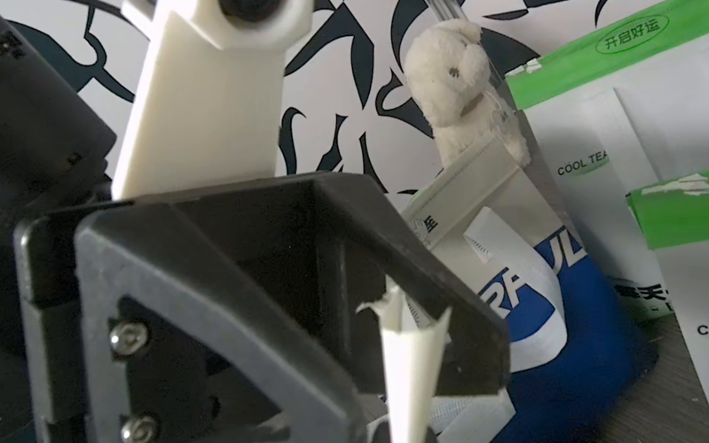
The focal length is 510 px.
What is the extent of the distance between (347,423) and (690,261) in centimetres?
21.8

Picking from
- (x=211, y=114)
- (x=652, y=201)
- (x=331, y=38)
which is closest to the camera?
(x=211, y=114)

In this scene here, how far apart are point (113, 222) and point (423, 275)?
0.073 meters

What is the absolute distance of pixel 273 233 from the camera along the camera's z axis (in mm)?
158

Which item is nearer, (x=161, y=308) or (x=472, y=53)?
(x=161, y=308)

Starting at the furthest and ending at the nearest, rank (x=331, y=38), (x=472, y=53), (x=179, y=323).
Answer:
(x=331, y=38)
(x=472, y=53)
(x=179, y=323)

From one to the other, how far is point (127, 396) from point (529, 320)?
1.121ft

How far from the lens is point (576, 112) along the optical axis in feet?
1.234

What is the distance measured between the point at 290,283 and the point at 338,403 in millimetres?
74

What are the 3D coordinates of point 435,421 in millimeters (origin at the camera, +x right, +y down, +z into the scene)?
(54, 117, 333)

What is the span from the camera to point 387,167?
870mm

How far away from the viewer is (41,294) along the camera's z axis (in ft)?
0.436

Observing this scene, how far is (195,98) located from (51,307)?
58 millimetres

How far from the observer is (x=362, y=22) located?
0.788 m

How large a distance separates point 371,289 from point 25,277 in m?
0.087

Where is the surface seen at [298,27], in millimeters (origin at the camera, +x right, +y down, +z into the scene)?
(-16, -53, 145)

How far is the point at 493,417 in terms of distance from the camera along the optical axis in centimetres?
36.3

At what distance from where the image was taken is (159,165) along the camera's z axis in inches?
5.72

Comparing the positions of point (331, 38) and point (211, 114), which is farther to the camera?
point (331, 38)

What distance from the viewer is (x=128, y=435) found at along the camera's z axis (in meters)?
0.126

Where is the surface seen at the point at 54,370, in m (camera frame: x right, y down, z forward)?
(-0.070, 0.032, 0.137)

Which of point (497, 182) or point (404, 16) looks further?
point (404, 16)

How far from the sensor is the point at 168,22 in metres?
0.129
